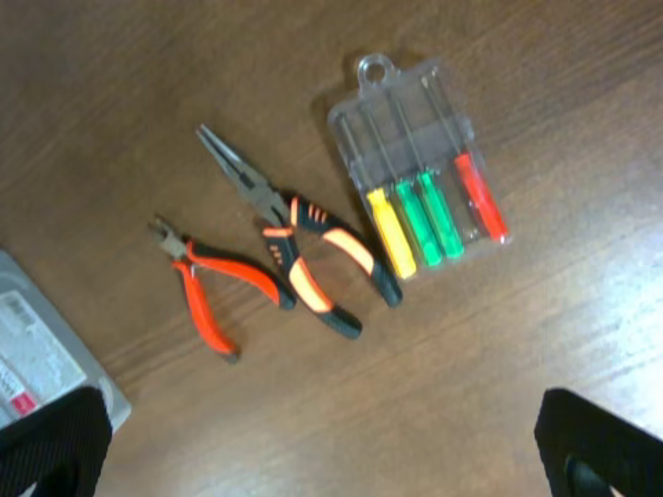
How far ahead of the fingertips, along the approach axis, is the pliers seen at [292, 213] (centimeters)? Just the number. 19.1
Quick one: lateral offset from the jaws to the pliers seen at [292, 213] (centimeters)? 1.9 left
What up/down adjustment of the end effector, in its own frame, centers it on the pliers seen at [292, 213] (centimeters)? 2.6 down
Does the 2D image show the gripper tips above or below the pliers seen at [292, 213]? below
